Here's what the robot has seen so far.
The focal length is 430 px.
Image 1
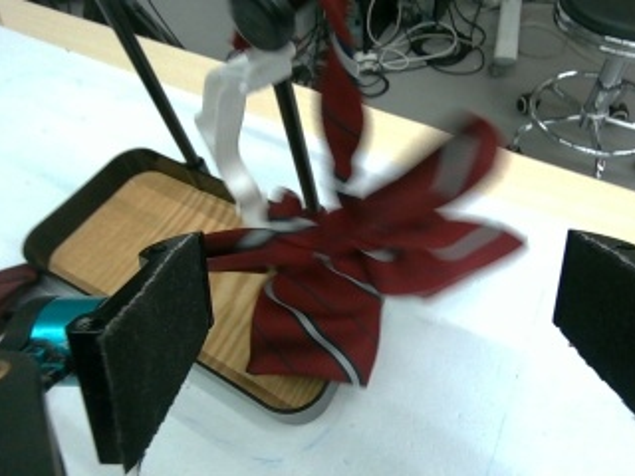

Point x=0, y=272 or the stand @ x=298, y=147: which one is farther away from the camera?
Point x=0, y=272 is farther.
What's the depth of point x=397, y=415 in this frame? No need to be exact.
Looks like 0.21 meters.
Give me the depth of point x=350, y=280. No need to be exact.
That's 0.21 meters.
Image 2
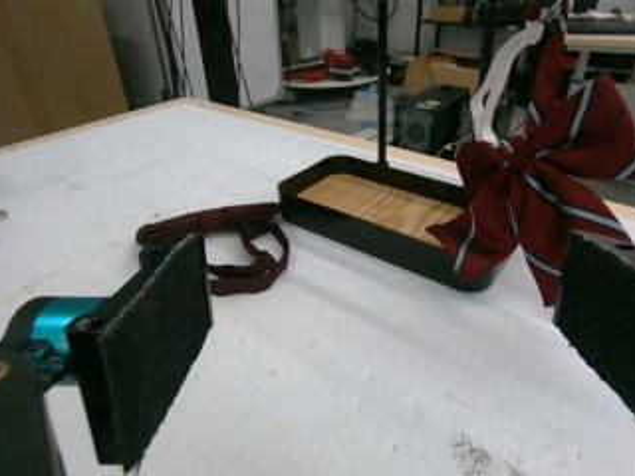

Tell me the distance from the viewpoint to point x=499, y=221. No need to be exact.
Point x=499, y=221 sits about 0.27 meters away.
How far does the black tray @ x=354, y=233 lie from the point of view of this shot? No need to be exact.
Roughly 0.34 meters from the viewpoint.
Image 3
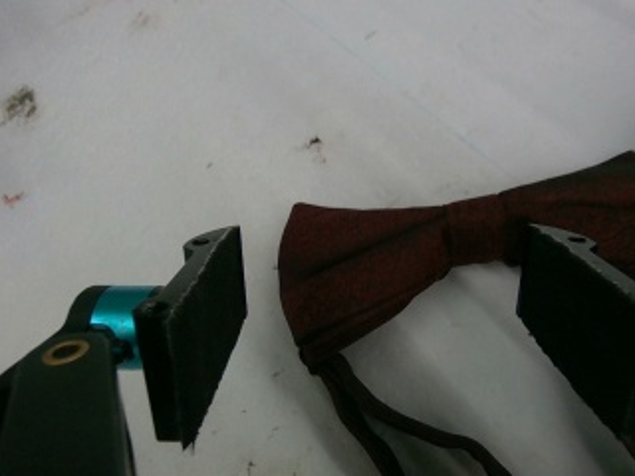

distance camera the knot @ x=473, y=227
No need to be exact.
Approximately 0.12 meters.
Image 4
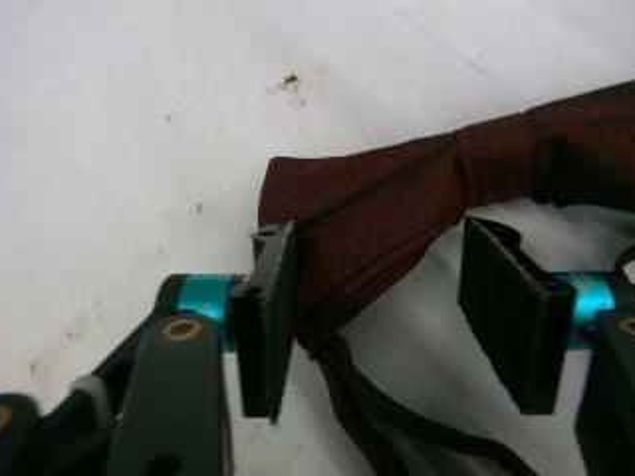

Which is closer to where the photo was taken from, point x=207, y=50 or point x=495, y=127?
That's point x=495, y=127.
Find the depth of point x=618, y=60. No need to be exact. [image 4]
About 0.11 meters from the camera.
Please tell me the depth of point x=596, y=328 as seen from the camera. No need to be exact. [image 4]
0.06 meters, roughly.
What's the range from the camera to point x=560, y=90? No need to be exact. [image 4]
0.11 meters, roughly.
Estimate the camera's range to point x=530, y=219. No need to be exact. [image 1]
Roughly 0.27 meters from the viewpoint.
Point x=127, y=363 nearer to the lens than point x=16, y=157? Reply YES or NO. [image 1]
YES
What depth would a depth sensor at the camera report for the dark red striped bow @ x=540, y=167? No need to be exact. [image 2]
About 0.25 meters from the camera.
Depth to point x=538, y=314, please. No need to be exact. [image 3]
It's 0.09 meters away.
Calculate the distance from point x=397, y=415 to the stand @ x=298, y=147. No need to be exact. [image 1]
It comes to 0.14 meters.
